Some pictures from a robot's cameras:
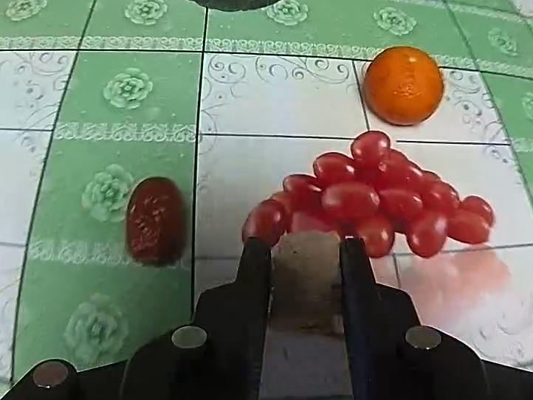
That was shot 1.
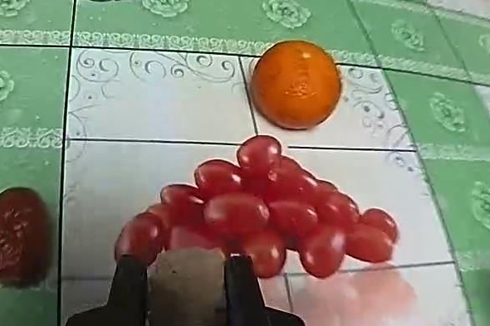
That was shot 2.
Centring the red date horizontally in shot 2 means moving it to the right.
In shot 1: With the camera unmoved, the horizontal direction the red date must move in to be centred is right.
